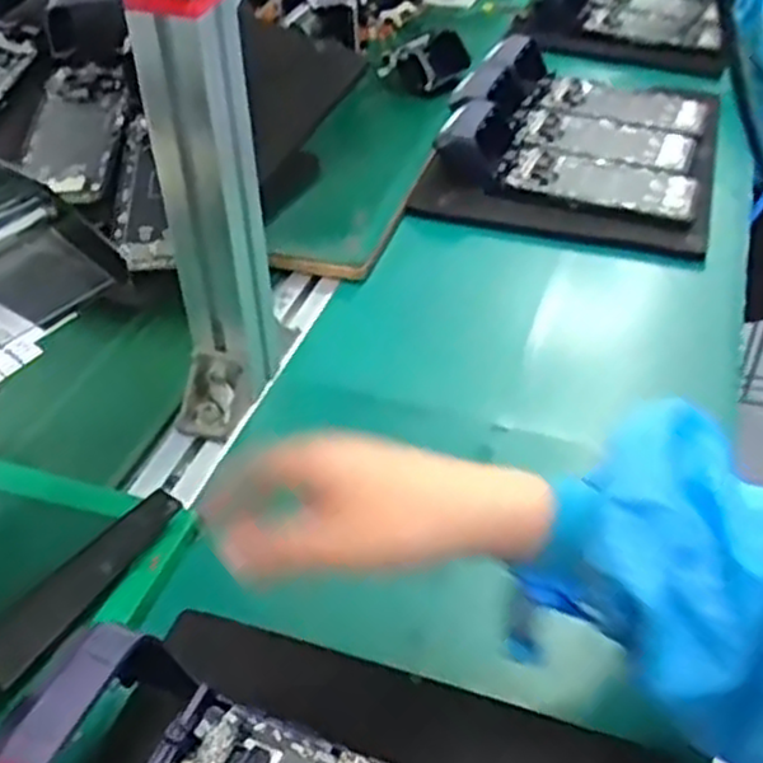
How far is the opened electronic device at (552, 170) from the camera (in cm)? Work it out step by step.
Opposite edges: (442, 127), (693, 220)
Actual size ≈ 23.0 cm
Apparent size = sqrt((693 - 442)^2 + (220 - 127)^2) = 268 px
Focal length ≈ 910 px
Depth = focal length * actual size / apparent size = 910 * 23.0 / 268 = 78.1 cm
